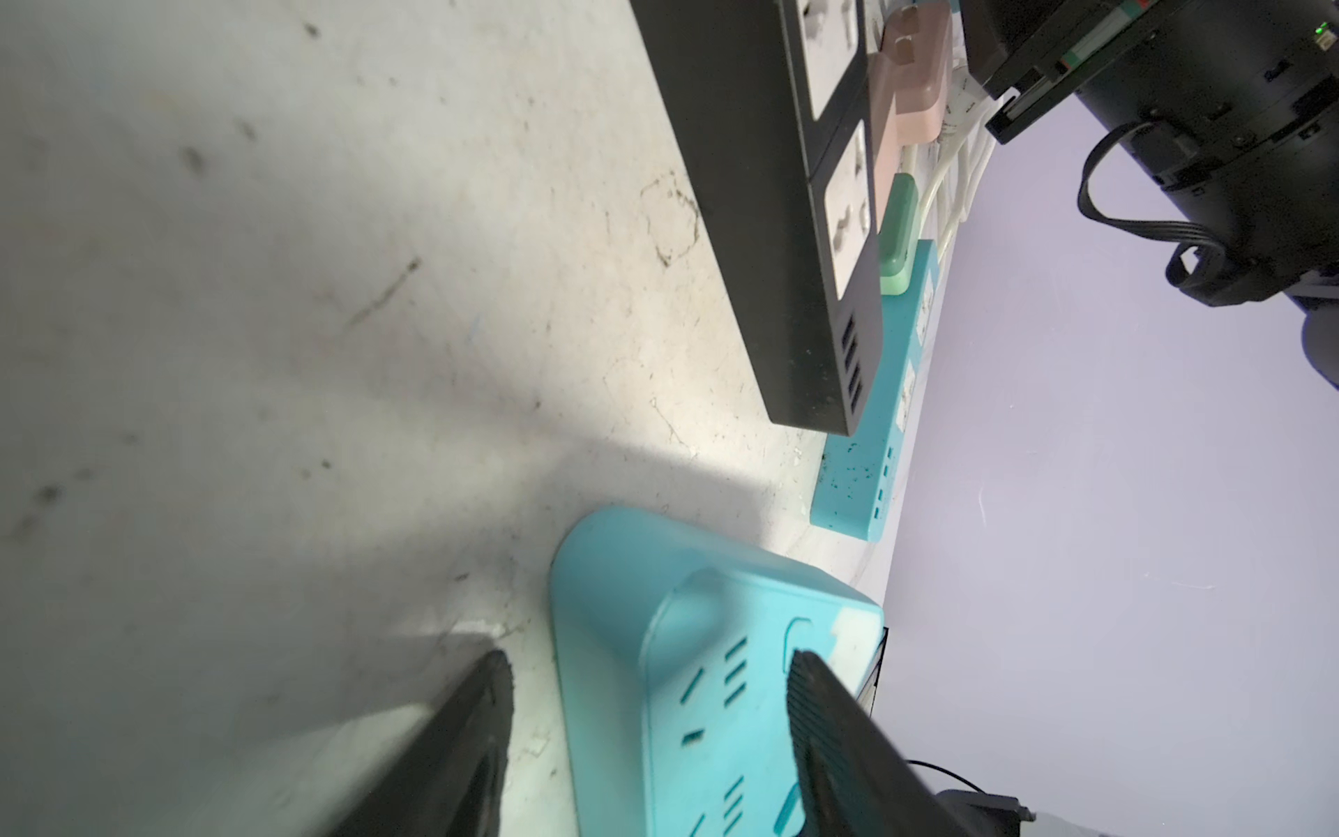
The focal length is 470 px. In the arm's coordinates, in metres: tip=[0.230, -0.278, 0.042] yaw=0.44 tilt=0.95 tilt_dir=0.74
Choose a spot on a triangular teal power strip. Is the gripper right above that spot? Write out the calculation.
Triangular teal power strip: at (653, 616)
Where the gripper would land: (655, 684)
Offset right in the image: about -0.005 m
Offset up in the image: about 0.019 m
Image right, in the arm's axes = (cos(yaw), sin(yaw)) = (cos(0.44), sin(0.44)) = (0.905, 0.426)
Image up, in the arm's axes = (-sin(yaw), cos(yaw)) = (-0.426, 0.905)
Move = offset right * image right + offset up * image up = -0.005 * (0.905, 0.426) + 0.019 * (-0.426, 0.905) = (-0.013, 0.015) m
Target = tip + move = (0.230, -0.278) + (-0.013, 0.015) = (0.217, -0.263) m
Length of the move = sqrt((-0.013)^2 + 0.015^2) = 0.01985 m
Lined up (within 0.02 m)? 0.01985 < 0.02, so yes
